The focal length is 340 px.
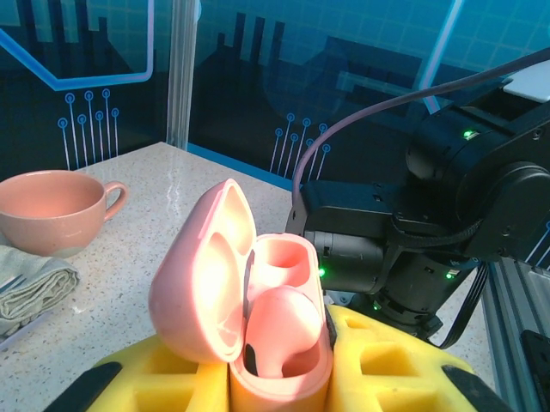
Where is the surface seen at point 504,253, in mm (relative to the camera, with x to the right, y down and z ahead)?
(128, 27, 184)

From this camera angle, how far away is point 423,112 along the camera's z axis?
0.600 metres

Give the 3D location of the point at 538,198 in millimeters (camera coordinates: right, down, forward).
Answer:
(131, -3, 165)

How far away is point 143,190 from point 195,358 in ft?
1.872

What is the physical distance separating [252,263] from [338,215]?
0.106m

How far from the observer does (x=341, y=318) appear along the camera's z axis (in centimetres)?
8.1

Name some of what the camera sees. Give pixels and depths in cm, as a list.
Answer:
- pink charging case (296, 252): 10.3 cm

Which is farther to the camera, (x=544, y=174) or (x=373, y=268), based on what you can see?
(x=373, y=268)

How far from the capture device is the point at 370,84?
61.7cm

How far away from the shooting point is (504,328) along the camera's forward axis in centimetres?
46.2

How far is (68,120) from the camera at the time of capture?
1.851ft

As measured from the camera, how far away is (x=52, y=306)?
327 millimetres

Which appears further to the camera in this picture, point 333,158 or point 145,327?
point 333,158

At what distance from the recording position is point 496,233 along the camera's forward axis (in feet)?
0.576

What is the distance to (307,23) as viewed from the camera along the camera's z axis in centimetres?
62.2

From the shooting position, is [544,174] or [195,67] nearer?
[544,174]

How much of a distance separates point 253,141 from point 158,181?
0.241 metres

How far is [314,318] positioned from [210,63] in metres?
0.753
